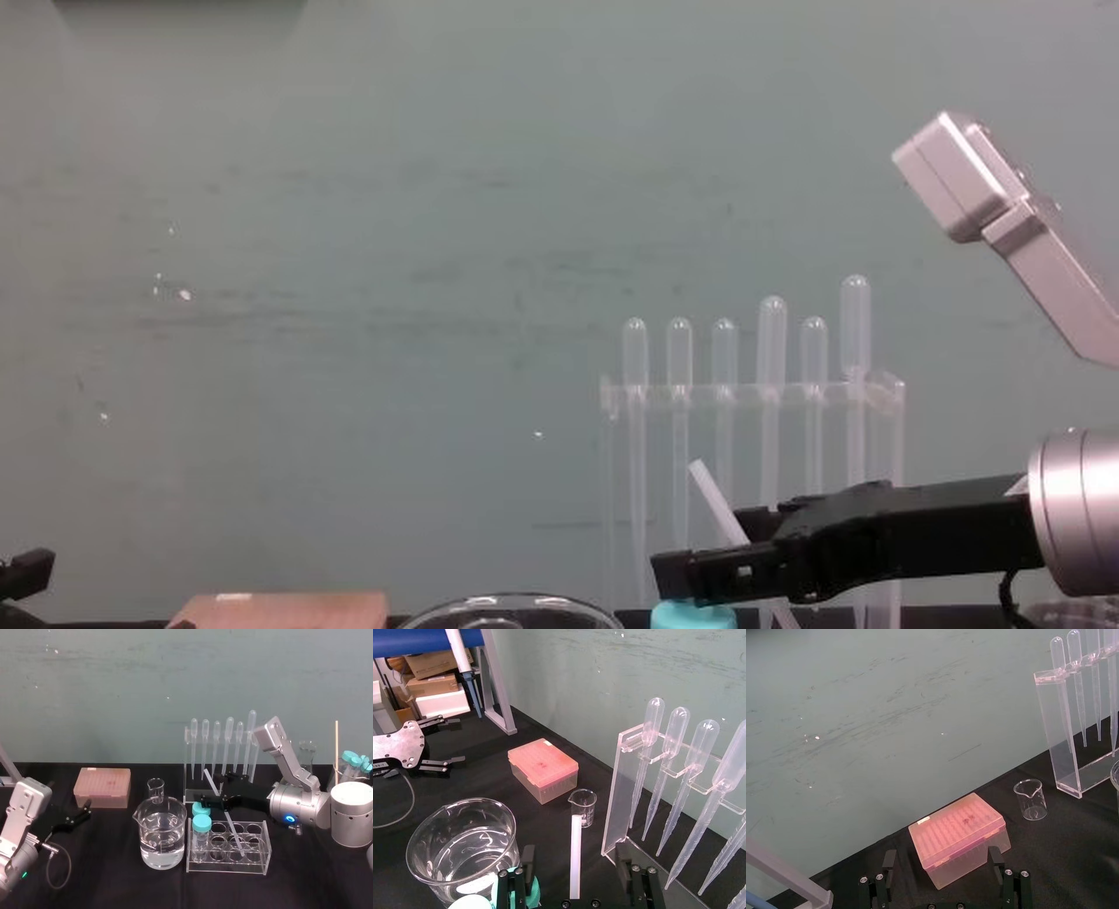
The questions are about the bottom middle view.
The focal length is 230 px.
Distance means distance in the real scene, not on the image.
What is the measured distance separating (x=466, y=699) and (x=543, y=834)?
1.50 metres

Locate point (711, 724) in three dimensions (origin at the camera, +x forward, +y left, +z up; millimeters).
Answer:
(147, -97, 31)

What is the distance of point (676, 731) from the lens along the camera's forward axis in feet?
0.57

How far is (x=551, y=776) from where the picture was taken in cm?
38.0

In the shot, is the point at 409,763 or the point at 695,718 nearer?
the point at 409,763

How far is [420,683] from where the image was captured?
4.758 feet

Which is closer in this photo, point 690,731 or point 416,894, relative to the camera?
point 416,894

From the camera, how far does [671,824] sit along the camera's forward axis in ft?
0.69

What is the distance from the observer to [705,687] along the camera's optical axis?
51.3cm

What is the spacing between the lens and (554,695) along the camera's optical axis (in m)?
1.02

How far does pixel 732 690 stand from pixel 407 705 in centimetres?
239.6

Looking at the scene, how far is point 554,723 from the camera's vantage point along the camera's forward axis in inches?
44.23

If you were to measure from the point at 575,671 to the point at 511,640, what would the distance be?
50.3cm

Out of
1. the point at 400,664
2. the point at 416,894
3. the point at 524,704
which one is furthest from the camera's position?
the point at 400,664

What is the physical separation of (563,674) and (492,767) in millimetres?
587

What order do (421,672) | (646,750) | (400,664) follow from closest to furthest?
(646,750) < (421,672) < (400,664)

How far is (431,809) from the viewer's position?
39.7cm

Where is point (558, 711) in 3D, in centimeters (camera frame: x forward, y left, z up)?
(105.0, 1.7, 28.2)

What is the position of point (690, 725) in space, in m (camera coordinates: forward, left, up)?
(0.567, -0.321, 0.117)

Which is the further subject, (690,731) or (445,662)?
(445,662)

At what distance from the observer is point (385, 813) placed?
1.285 ft

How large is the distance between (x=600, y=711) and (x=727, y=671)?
0.41 meters

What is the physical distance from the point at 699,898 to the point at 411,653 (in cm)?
61.9
